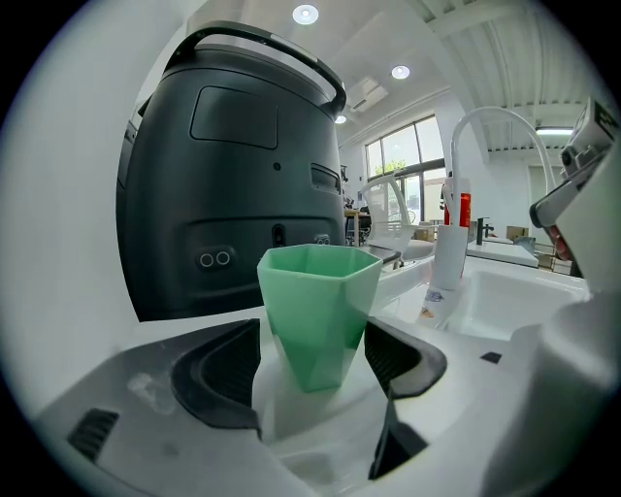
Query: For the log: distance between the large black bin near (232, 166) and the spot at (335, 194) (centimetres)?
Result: 26cm
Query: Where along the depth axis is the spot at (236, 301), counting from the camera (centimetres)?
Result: 22cm
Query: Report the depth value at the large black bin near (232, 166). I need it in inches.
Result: 8in
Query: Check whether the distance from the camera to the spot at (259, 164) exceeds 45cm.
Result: no
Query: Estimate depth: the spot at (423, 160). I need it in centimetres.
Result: 386cm
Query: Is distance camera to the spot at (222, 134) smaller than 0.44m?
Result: yes
